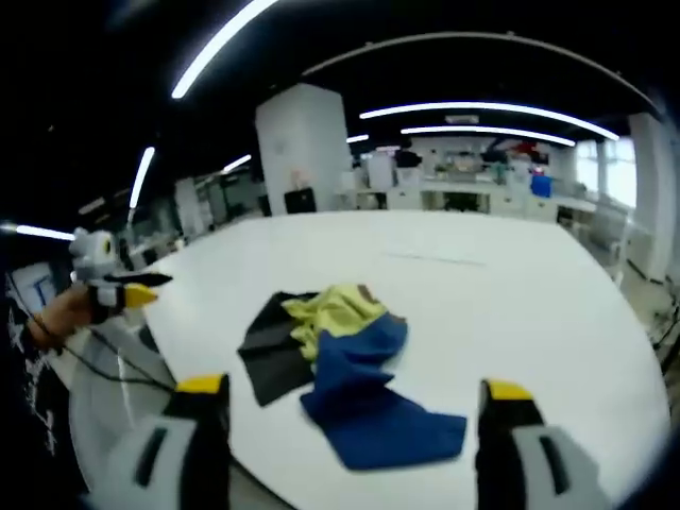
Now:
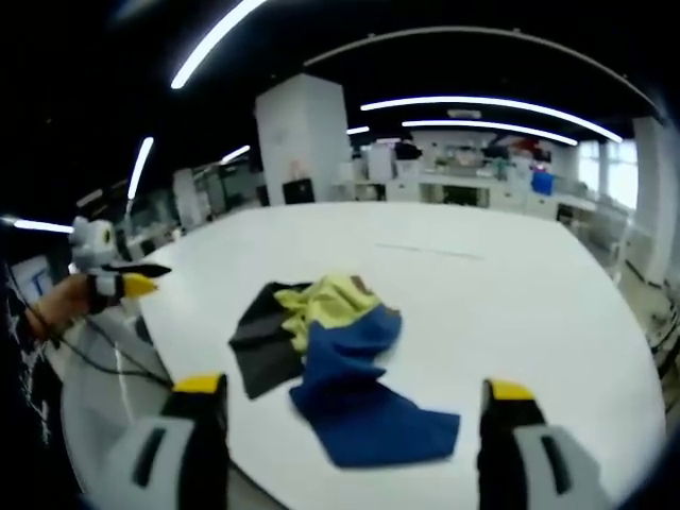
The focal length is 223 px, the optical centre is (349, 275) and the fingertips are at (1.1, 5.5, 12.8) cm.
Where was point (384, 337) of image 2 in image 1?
[391, 344]
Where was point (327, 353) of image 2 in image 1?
[337, 360]
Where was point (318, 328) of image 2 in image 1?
[327, 337]
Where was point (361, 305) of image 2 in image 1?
[368, 313]
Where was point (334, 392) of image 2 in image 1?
[344, 398]
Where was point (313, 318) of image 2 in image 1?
[322, 327]
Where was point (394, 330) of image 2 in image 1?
[400, 337]
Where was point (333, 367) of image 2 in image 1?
[342, 373]
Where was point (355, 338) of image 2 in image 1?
[363, 345]
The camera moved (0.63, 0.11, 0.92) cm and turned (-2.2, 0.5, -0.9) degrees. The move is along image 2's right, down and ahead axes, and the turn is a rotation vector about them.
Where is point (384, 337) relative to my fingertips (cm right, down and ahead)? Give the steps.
Match in image 1: (391, 344)
Lens distortion: small
Corrected for the turn = (391, 344) rotated by (2.2, -0.5, 0.9) degrees = (388, 335)
Shift in x = 388 - 384 = 4 px, too small to triangulate
Depth by eye ~ 28.6 cm
Right of the camera ~ 4.7 cm
Down from the camera ~ 8.2 cm
Offset = (right, down, depth) - fingertips = (4.7, 8.2, 28.6) - (1.1, 5.5, 12.8) = (3.6, 2.7, 15.8) cm
If I closed now, would that point be between the fingertips? no
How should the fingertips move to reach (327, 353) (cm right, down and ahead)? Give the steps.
Match in image 1: (337, 360)
Lens distortion: small
Corrected for the turn = (337, 360) rotated by (2.2, -0.5, 0.9) degrees = (334, 350)
Shift in x = 334 - 327 = 7 px, too small to triangulate
Depth by eye ~ 22.7 cm
Right of the camera ~ -2.3 cm
Down from the camera ~ 8.3 cm
Offset = (right, down, depth) - fingertips = (-2.3, 8.3, 22.7) - (1.1, 5.5, 12.8) = (-3.4, 2.8, 9.9) cm
If I closed now, would that point be between the fingertips? no
